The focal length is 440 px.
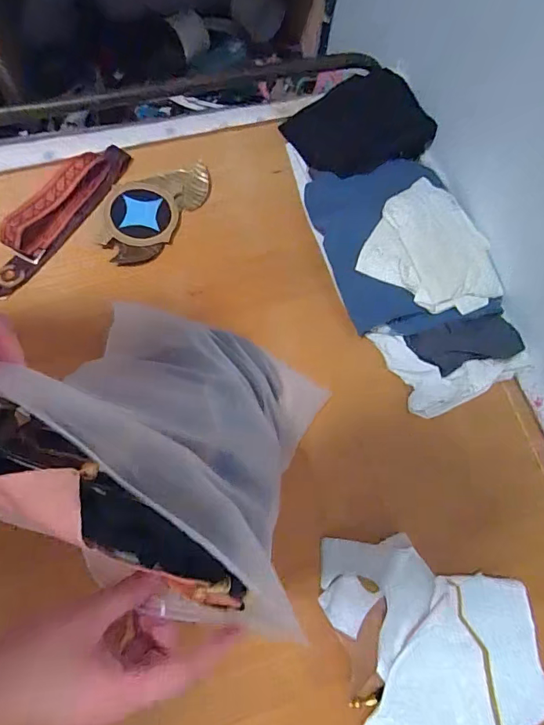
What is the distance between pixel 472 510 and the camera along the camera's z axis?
24.03 inches

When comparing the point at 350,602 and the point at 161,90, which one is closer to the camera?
the point at 350,602

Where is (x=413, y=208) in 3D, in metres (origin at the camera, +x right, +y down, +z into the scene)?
(0.212, -0.230, 0.660)

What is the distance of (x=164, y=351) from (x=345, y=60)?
604 millimetres

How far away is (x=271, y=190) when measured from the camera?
73.6 centimetres

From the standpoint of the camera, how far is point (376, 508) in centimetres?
61.7

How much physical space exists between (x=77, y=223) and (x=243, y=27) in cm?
81.1

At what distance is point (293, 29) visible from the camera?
108.9 centimetres

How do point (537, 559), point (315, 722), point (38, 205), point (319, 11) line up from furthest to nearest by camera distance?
point (319, 11) → point (38, 205) → point (537, 559) → point (315, 722)

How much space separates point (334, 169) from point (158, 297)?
1.187ft

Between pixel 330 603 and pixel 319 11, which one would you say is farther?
pixel 319 11

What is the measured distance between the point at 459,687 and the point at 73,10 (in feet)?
5.171

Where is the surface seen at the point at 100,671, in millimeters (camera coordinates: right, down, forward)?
(-97, 173, 248)

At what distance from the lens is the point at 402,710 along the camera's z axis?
1.680ft

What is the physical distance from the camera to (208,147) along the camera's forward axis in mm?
756

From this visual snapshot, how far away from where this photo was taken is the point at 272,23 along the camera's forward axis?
1105mm

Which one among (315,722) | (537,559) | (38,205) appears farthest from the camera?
(38,205)

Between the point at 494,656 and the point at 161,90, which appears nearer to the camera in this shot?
the point at 494,656

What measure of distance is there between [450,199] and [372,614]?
1.997ft

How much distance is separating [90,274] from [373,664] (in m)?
0.638

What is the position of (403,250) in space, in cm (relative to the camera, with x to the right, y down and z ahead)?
(18.8, -16.0, 63.4)

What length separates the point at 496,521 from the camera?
604mm

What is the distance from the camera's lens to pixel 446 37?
1259 mm
